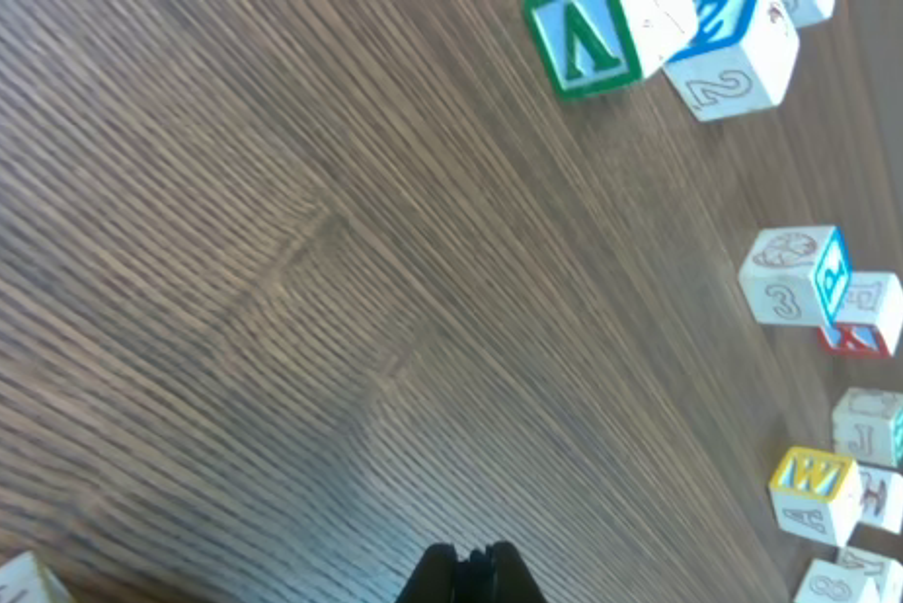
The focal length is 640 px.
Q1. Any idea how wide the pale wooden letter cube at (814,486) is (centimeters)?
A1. 4.1 cm

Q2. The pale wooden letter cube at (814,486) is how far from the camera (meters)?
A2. 0.287 m

